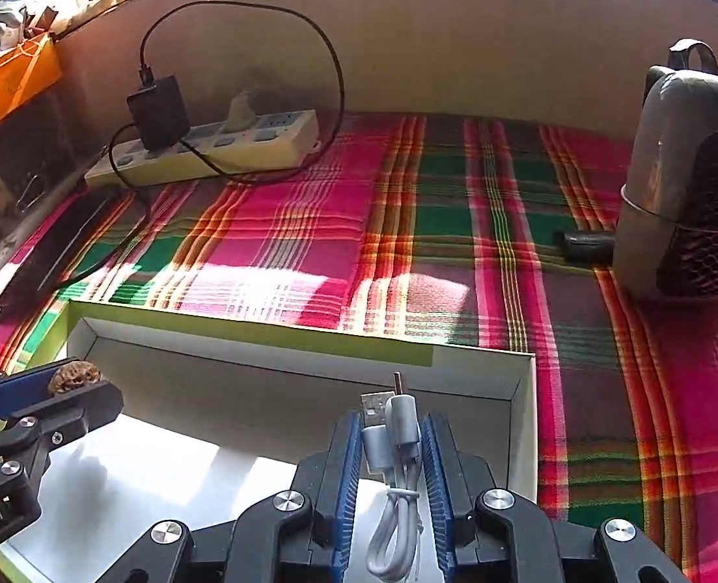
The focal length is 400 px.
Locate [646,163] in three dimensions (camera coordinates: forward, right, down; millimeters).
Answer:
(149, 135, -65)

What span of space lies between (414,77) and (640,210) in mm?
281

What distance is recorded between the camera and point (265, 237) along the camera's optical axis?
261 millimetres

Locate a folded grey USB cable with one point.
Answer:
(395, 473)

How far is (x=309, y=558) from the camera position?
61 millimetres

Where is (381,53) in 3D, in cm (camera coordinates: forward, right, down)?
(35.2, 1.9, -24.0)

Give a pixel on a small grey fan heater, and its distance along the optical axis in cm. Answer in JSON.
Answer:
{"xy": [709, 187], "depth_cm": 12.5}

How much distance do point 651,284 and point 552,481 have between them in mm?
117

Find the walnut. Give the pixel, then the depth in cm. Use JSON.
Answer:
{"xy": [75, 375], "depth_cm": 13.8}

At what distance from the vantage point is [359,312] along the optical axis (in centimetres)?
20.5

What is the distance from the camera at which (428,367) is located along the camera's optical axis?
6.08 inches

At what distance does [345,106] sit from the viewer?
0.402 metres

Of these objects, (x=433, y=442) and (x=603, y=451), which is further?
(x=603, y=451)

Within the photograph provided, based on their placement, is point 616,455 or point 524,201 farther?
point 524,201

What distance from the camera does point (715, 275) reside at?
154 millimetres

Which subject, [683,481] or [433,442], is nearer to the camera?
[433,442]

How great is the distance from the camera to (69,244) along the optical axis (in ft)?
0.915

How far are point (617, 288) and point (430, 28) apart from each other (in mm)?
292

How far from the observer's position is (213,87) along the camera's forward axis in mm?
404

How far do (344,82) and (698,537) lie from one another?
0.459 metres
